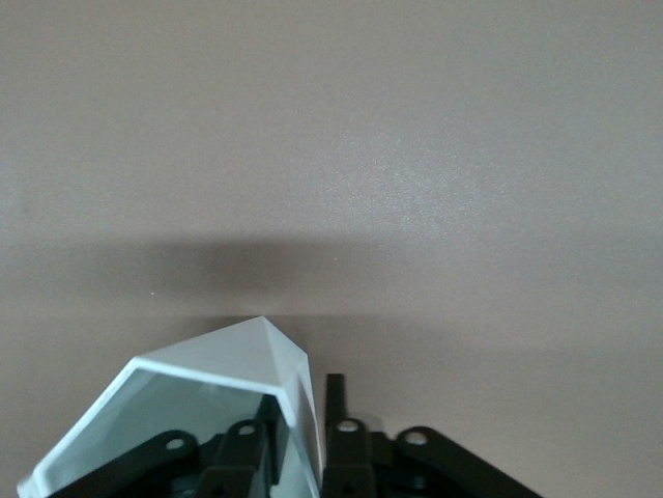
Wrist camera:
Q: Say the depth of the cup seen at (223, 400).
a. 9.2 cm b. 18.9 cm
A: b.
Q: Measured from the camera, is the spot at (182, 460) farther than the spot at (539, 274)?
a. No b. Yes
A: a.
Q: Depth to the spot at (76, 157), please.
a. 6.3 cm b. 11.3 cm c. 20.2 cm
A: c.
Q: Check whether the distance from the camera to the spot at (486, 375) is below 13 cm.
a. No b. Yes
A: a.
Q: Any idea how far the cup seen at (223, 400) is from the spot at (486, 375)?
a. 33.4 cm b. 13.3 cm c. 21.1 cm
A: b.
